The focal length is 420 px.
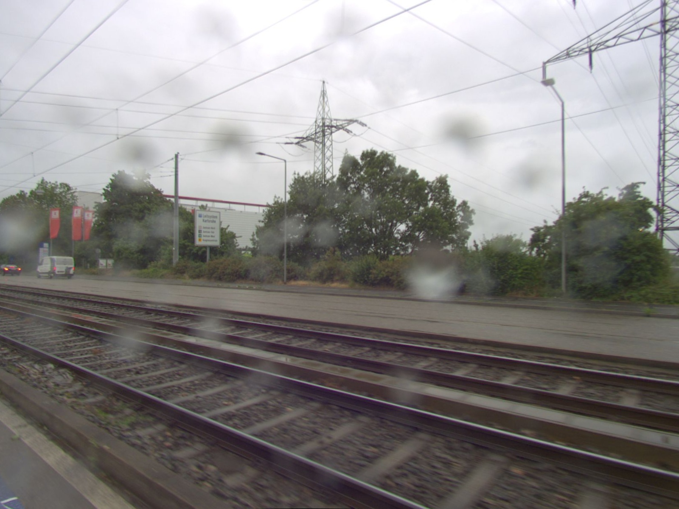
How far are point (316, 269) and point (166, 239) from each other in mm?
23914

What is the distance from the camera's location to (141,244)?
4987 cm

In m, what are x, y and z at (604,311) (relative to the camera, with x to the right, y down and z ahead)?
(9.11, 1.93, 15.29)

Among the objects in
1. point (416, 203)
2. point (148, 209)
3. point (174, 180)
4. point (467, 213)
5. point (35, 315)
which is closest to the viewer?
point (35, 315)

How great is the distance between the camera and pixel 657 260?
18.0 m

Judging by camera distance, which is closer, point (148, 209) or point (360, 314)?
point (360, 314)

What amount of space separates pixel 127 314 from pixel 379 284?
14827 millimetres

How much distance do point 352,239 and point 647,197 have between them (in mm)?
17823

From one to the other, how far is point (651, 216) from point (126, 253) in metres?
45.7

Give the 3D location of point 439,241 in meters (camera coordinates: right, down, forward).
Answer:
(7.38, -0.98, 32.24)

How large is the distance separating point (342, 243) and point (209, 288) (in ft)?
39.2

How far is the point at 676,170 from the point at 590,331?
97.4 feet

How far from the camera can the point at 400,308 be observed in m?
16.1

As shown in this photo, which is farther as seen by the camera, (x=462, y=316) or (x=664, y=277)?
(x=664, y=277)

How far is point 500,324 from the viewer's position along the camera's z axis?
1130 cm

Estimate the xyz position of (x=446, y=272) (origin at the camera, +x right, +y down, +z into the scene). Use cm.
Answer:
(541, 86, 2208)

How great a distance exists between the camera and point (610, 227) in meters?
17.6

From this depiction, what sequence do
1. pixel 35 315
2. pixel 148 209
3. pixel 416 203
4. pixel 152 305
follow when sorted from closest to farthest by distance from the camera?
pixel 35 315
pixel 152 305
pixel 416 203
pixel 148 209

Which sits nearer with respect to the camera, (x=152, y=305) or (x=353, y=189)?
(x=152, y=305)

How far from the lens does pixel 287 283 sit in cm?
2981

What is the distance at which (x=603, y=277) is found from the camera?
17.9 m

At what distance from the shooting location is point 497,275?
20.2 metres

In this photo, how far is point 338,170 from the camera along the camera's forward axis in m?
38.7
